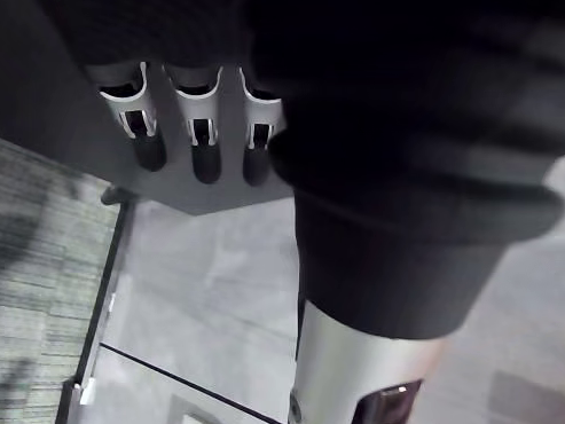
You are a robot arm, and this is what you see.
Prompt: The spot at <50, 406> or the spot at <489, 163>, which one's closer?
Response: spot at <489, 163>

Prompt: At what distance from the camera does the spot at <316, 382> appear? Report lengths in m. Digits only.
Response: 0.08

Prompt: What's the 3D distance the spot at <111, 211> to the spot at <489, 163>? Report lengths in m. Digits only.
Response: 0.72

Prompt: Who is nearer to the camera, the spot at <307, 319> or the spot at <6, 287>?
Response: spot at <307, 319>

